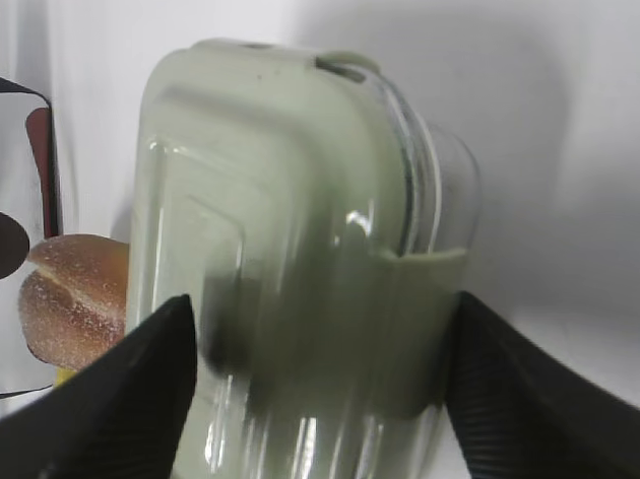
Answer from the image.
The depth of pixel column 91, row 31 minus the depth of pixel column 624, row 396 comes out to 20.5 centimeters.
The depth of pixel column 491, row 216 minus the depth of pixel column 301, row 116 comes out to 3.5 centimeters.
The estimated depth of pixel column 392, row 174 from the camera is 9.4 centimeters.
The estimated depth of pixel column 353, row 144 from the camera is 9.4 centimeters.
The range from the camera to pixel column 235, row 166 is 11.1 centimeters.
